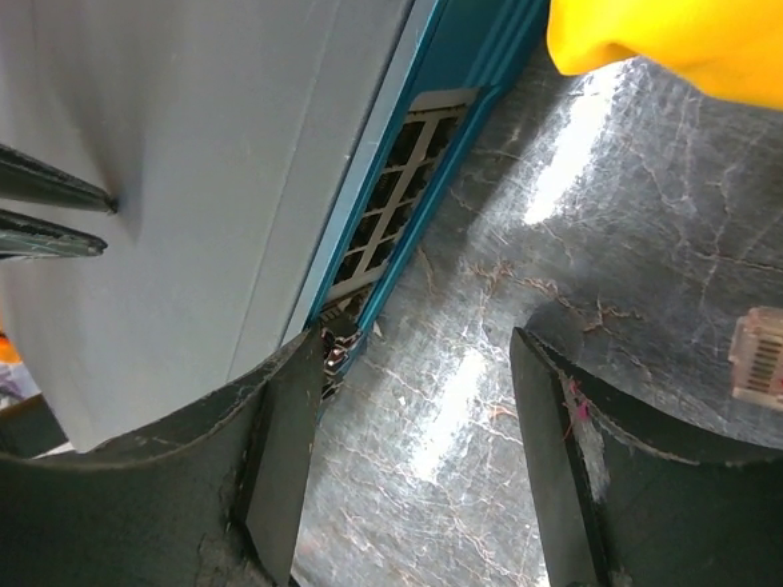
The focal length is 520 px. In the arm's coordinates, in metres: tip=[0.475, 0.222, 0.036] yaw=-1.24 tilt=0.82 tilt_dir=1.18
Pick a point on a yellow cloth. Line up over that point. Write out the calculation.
Yellow cloth: pixel (751, 23)
Where the gripper would land: (462, 313)
Gap right in the picture ≈ 0.073 m
Gap up in the picture ≈ 0.077 m
Picture right, in the arm's axes = (cos(yaw), sin(yaw)) = (cos(-1.24), sin(-1.24)) = (0.325, -0.946)
Picture up, in the arm's axes = (-sin(yaw), cos(yaw)) = (0.946, 0.325)
Move = gap right × picture right + gap up × picture up = 0.073 × (0.325, -0.946) + 0.077 × (0.946, 0.325) = (0.097, -0.044) m
Goal = tip + move = (0.475, 0.222) + (0.097, -0.044) = (0.572, 0.178) m
Distance to move = √(0.097² + (-0.044)²) = 0.107 m
Lined up already (within 0.02 m)? 0.107 ≥ 0.02, so no
